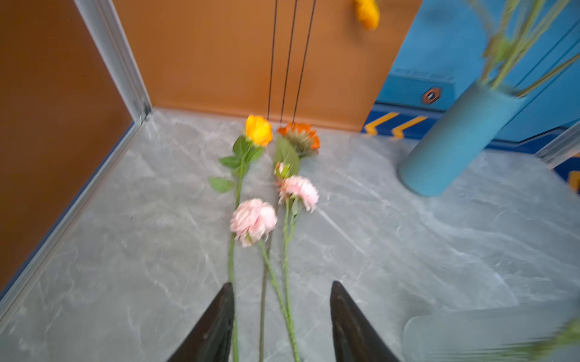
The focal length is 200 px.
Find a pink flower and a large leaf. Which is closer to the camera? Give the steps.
Pink flower: pixel (254, 220), depth: about 31.6 cm
Large leaf: pixel (222, 185), depth: about 40.4 cm
Depths: 31.6 < 40.4
Closer to the camera: pink flower
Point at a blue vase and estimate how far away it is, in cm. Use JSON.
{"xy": [460, 134], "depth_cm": 35.2}
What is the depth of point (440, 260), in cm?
36.6
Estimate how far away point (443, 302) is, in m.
0.32
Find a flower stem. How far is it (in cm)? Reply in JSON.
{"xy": [266, 259], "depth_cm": 32.9}
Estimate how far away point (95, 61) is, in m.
0.41
